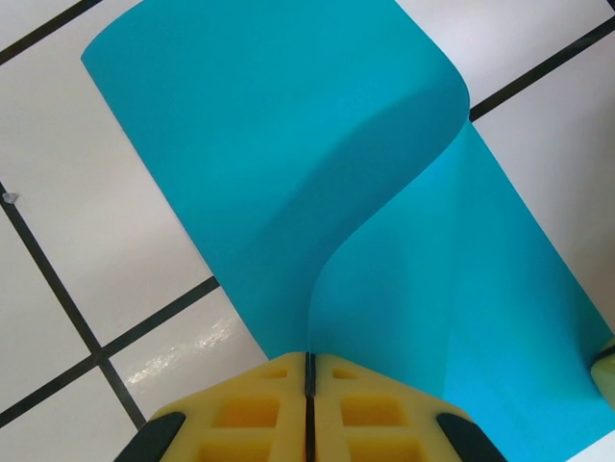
**Question:** What forward distance along the gripper's axis separates the fingertips from the teal paper sheet at [304, 135] in millimeters?
**Answer:** 54 millimeters

**Question:** In the image, to point at the teal paper sheet at [304, 135], up or down for the end effector?
**Answer:** up

**Question:** If I wanted my jaws lined up with the teal paper sheet at [304, 135], how far would I slide sideways in millimeters?
**Answer:** left: 2 millimeters

